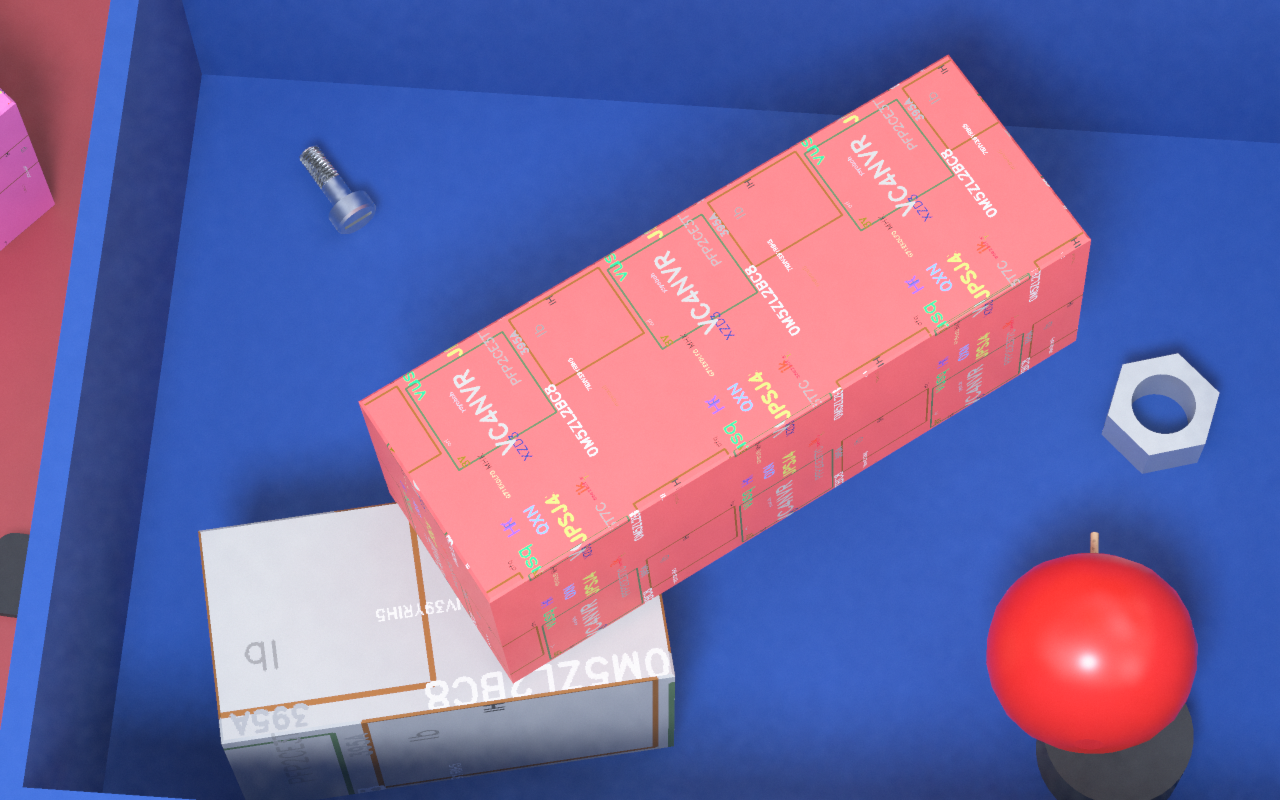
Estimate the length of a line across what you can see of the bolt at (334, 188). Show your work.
Real size: about 3.2 cm
Endpoints: (305, 149), (362, 226)
Size in the image = sqrt((362 - 305)^2 + (226 - 149)^2) = 96 px
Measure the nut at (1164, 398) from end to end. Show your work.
Real size: about 4.0 cm
Endpoints: (1143, 473), (1177, 354)
Size in the image = sqrt((1177 - 1143)^2 + (473 - 354)^2) = 124 px
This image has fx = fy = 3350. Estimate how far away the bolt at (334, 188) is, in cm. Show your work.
Distance = focal length * real size / size in the image = 3350 * 3.2 / 96 = 111.7 cm
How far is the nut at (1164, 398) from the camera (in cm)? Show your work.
Distance = focal length * real size / size in the image = 3350 * 4.0 / 124 = 108.1 cm
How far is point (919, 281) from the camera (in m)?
0.945
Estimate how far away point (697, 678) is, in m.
1.058
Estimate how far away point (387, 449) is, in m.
0.940
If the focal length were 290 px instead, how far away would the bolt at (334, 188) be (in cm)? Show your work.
Distance = focal length * real size / size in the image = 290 * 3.2 / 96 = 9.7 cm
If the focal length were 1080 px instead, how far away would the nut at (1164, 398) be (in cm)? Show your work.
Distance = focal length * real size / size in the image = 1080 * 4.0 / 124 = 34.8 cm
